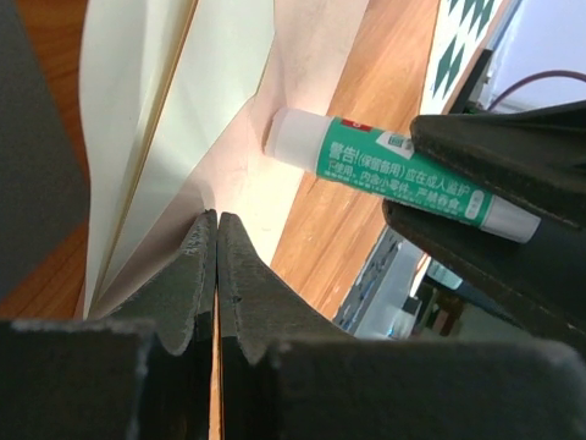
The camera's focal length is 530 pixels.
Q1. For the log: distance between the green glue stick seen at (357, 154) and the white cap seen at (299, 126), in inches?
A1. 0.8 inches

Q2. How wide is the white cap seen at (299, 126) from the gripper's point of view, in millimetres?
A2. 17 millimetres

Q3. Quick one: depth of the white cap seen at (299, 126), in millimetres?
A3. 158 millimetres

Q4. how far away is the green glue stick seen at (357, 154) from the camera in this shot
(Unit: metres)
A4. 0.149 metres

